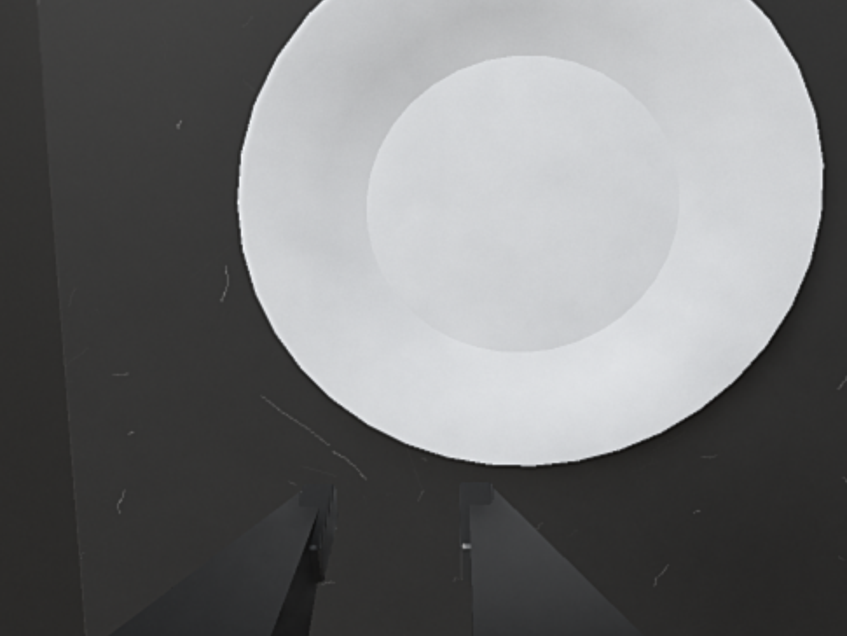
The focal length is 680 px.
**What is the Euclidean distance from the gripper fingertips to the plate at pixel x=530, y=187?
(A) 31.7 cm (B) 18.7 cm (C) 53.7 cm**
B

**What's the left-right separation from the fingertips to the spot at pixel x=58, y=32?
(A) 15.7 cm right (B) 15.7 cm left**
B

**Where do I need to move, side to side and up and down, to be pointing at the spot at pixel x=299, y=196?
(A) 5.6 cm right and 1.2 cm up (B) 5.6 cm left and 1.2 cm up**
B

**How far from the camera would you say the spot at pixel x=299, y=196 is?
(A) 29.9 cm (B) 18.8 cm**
A

